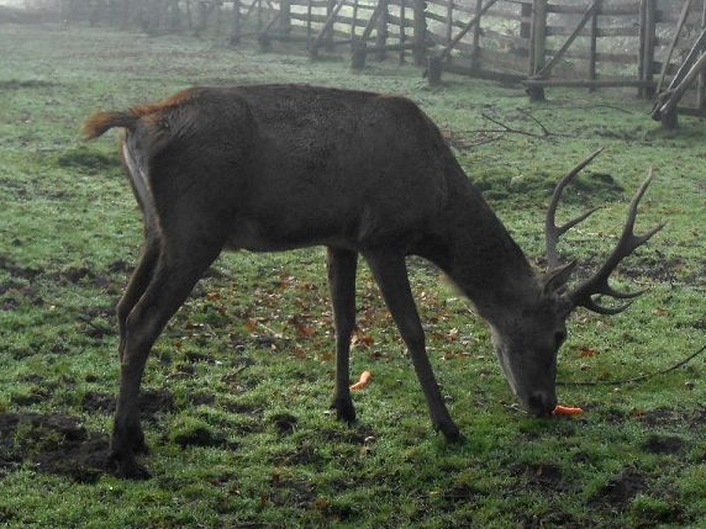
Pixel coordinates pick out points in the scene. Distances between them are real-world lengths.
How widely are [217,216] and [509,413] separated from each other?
7.87 feet

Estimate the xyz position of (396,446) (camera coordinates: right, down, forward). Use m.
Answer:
(0.26, 1.10, 6.99)

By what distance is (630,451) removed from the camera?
682 cm

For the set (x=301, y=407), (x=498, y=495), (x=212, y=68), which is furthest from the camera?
(x=212, y=68)

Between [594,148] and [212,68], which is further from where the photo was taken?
[212,68]

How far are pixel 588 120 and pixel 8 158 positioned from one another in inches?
384

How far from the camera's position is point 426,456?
22.4ft

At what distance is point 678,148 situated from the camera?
58.7 ft

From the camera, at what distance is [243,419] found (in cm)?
736

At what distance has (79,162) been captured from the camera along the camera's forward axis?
15.8m

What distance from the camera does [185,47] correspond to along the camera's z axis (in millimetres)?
33574

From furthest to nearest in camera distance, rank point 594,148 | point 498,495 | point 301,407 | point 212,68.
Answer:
point 212,68
point 594,148
point 301,407
point 498,495

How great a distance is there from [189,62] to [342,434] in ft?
76.3

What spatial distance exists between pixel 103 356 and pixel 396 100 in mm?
2903

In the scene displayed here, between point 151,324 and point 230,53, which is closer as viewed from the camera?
point 151,324

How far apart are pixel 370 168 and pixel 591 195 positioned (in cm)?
790

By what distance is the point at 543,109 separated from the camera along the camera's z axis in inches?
832

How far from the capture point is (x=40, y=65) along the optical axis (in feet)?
89.0

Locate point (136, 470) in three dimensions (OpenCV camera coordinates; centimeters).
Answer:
(-118, 113, 634)

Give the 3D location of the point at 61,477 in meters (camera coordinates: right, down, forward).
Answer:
(-1.56, 1.14, 6.21)

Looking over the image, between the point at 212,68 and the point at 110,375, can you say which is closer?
the point at 110,375

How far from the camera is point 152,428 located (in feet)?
23.4

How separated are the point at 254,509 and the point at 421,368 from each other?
5.30 feet
